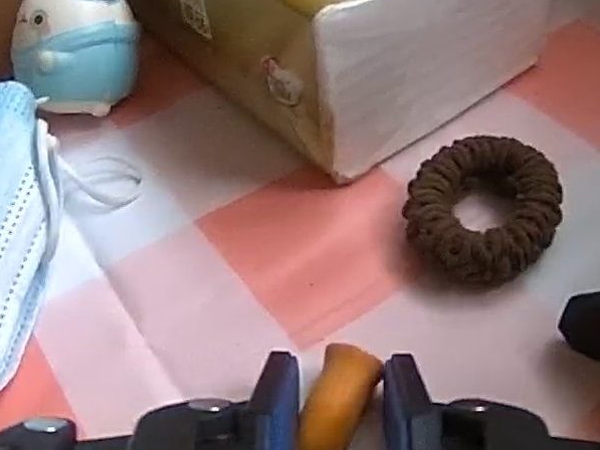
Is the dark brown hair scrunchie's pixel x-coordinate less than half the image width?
no
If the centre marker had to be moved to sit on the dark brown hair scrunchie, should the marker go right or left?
right
